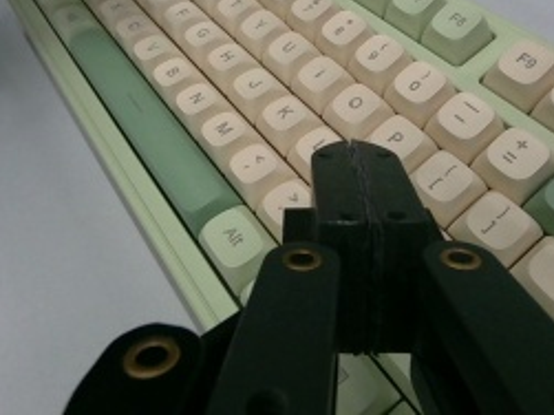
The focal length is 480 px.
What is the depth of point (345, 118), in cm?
15.4
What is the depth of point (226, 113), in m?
0.165
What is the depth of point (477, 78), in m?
0.157
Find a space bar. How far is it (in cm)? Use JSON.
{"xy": [199, 193], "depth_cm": 14.8}
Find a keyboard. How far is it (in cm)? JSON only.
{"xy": [254, 45], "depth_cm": 18.4}
